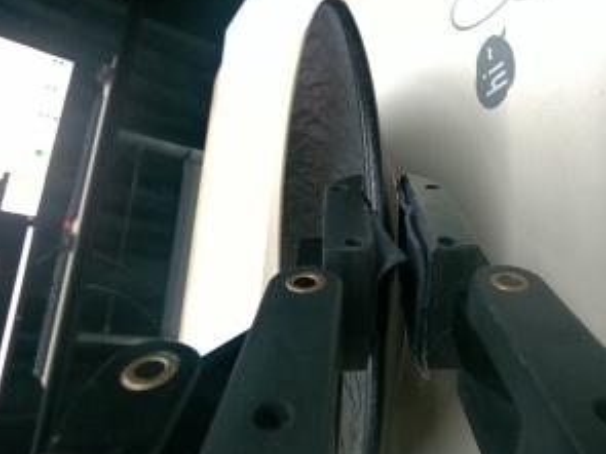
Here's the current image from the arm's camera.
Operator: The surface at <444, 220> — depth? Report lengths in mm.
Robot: 93 millimeters.
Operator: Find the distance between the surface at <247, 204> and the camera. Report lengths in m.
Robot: 0.407 meters.
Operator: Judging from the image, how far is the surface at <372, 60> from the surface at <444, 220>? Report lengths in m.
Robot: 0.196 meters.
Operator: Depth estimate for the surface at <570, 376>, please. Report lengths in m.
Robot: 0.053 meters.
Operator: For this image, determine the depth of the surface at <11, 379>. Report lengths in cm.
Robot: 161.5 centimeters.
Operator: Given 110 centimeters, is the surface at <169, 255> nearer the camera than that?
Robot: No.
